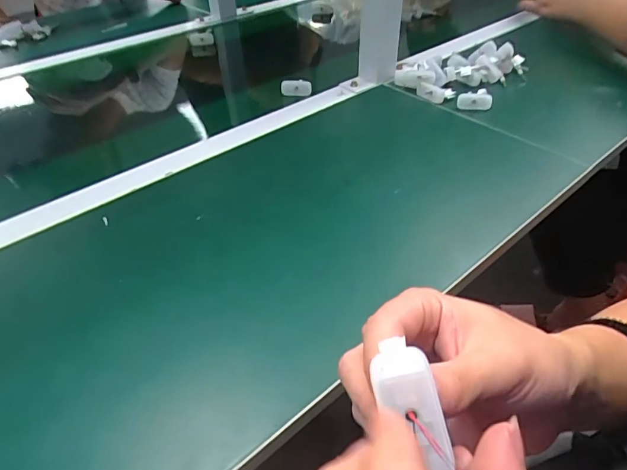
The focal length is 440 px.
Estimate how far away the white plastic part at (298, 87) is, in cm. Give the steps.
Edge pixels: (280, 88), (312, 88)
Physical size: about 4.6 cm
Apparent size = 312 - 280 = 32 px
Depth = focal length * physical size / apparent size = 440 * 4.6 / 32 = 63.2 cm
